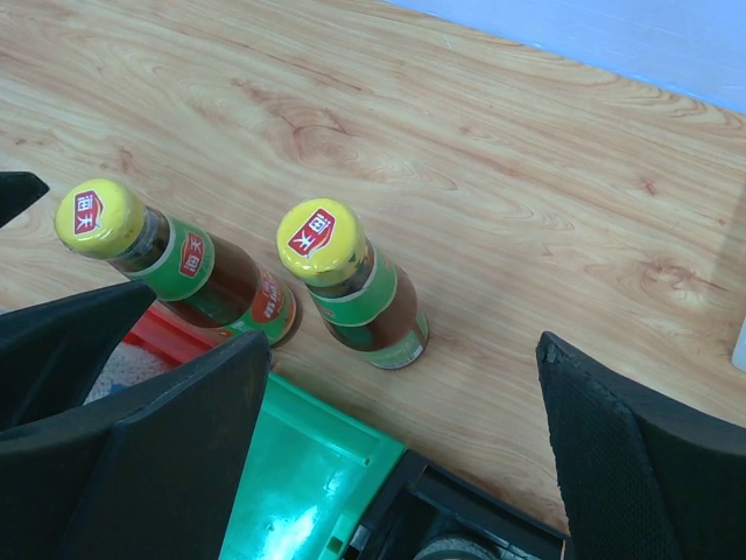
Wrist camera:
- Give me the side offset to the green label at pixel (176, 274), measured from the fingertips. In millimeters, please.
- My estimate is 110 millimeters to the left.
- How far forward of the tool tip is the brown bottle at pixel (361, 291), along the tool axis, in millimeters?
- 52 millimeters from the fingertips.
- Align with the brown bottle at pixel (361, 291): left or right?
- Going by the photo, left.
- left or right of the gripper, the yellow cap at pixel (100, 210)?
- For the yellow cap at pixel (100, 210), it's left.
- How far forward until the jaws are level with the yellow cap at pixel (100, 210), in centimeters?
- 6.9 centimeters.
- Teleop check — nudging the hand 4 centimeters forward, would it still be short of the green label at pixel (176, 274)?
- Yep
